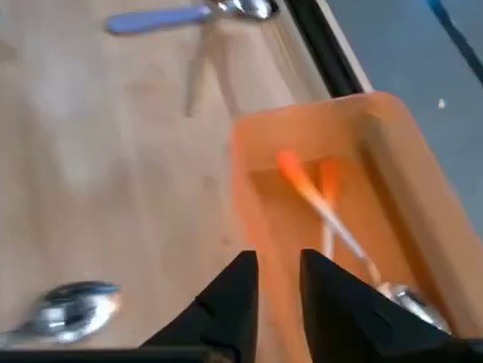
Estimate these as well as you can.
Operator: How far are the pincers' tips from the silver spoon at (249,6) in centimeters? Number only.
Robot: 33.3
